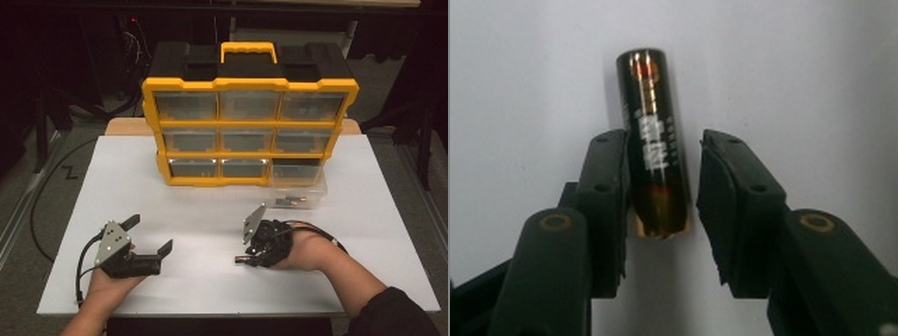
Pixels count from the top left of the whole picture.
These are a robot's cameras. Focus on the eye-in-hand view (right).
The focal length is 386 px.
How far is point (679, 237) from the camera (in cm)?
11.1
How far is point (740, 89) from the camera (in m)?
0.114
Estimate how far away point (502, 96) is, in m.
0.115
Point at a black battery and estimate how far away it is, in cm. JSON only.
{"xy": [654, 143], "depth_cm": 8.9}
